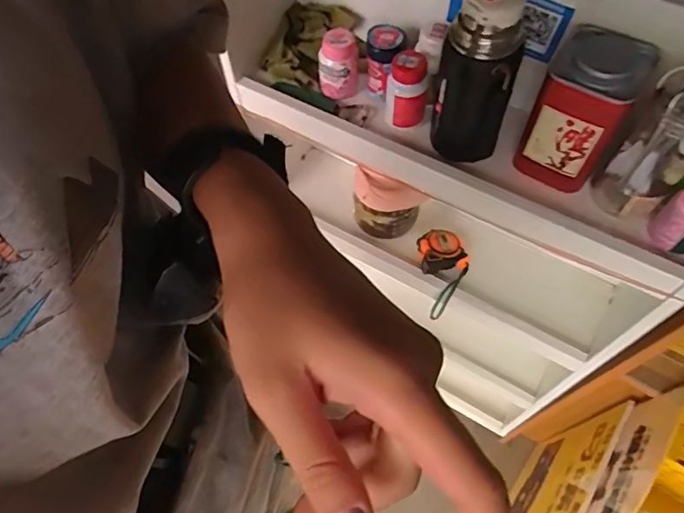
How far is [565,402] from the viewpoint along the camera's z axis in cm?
89.8

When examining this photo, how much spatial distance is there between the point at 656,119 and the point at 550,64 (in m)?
0.135

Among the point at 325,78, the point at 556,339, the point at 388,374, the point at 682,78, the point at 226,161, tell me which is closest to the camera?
the point at 388,374

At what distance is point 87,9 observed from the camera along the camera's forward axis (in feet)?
0.640

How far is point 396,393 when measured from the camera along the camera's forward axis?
151 millimetres

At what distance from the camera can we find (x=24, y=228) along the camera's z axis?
0.151 m

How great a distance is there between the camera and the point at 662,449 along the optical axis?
2.125 ft

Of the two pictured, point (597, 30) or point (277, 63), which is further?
point (277, 63)

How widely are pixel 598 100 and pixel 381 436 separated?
40.6cm

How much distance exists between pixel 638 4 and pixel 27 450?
559mm

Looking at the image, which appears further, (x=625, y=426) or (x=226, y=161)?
(x=625, y=426)

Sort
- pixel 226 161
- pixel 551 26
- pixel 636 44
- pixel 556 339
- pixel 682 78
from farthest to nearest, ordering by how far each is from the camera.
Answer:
pixel 556 339 > pixel 551 26 > pixel 636 44 > pixel 682 78 > pixel 226 161

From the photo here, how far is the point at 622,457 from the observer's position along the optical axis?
2.356 ft

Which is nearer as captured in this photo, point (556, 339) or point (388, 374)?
point (388, 374)

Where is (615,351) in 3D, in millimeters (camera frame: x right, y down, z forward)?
(347, 121, 655)

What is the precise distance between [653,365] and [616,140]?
380 millimetres

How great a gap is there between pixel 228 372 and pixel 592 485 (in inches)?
25.92

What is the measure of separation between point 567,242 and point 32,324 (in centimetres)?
51.9

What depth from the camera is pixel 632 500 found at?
651 millimetres

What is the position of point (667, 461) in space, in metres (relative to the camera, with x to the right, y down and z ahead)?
(0.412, 0.261, 0.651)

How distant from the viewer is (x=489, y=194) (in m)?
0.567

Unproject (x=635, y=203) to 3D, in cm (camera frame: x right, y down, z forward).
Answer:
(29.8, -5.3, 53.0)

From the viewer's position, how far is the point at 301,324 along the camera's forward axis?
0.554ft
